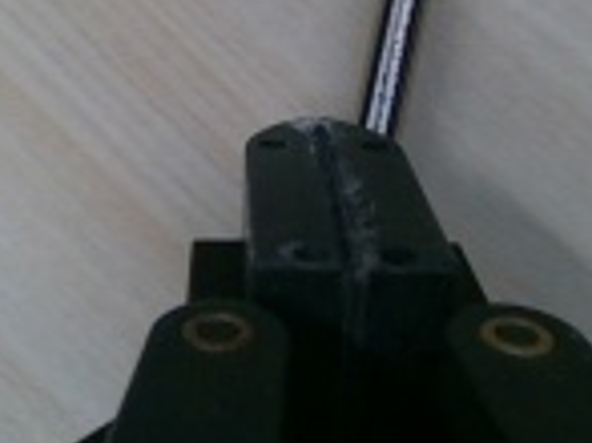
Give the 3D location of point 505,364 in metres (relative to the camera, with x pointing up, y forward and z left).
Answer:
(-0.011, 0.070, -0.016)

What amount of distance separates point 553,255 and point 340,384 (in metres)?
0.056

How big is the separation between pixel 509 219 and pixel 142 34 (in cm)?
5.9

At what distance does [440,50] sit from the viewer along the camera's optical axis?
128 mm

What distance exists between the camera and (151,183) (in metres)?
0.126

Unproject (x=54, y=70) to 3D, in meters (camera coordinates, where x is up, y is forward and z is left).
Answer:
(0.023, 0.127, 0.036)

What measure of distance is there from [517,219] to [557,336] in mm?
54

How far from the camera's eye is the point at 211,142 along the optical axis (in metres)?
0.126

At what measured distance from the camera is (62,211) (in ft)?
0.411

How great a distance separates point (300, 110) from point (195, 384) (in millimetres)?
67

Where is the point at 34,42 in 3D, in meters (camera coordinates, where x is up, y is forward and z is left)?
(0.027, 0.127, 0.040)

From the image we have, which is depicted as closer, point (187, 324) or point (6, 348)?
point (187, 324)

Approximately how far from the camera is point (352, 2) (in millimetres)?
128

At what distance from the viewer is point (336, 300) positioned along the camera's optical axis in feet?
0.257

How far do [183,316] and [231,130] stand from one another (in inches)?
2.20

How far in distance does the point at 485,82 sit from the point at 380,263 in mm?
59

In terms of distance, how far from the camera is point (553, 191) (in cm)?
12.6

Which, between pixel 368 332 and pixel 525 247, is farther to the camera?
pixel 525 247

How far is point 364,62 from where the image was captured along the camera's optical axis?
128 millimetres

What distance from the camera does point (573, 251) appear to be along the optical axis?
0.412ft
